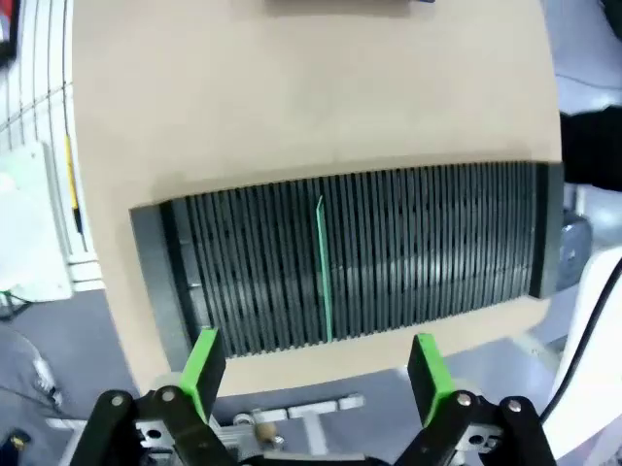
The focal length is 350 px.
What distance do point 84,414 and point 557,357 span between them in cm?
192.9

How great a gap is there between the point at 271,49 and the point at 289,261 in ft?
0.702

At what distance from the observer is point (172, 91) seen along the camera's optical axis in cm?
30.3

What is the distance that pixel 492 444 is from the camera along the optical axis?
0.083 meters

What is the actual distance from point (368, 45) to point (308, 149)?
131 mm

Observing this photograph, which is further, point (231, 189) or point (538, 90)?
point (538, 90)

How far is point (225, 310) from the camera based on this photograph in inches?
13.55

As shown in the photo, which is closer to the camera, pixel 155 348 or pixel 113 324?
pixel 155 348

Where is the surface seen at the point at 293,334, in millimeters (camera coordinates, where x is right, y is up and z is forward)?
(-18, -98, 360)

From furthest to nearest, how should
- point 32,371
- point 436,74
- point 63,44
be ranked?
point 32,371, point 63,44, point 436,74

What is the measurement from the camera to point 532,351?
0.701 metres

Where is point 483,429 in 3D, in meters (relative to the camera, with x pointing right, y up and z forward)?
(0.050, -0.054, 0.082)

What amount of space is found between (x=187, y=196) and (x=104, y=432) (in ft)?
0.862

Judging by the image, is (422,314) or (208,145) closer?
(208,145)

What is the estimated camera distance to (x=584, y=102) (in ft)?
4.301

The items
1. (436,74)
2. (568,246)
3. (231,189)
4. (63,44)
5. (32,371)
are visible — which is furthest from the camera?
(32,371)

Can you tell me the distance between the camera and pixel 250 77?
0.313 m

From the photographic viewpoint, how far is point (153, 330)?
1.177 ft

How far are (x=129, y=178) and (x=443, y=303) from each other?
372 millimetres

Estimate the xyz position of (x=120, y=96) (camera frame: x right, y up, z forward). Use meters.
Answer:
(-0.193, 0.148, 0.294)

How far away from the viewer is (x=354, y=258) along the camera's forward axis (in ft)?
1.148

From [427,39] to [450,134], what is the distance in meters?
0.113

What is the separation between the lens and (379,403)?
5.111 ft
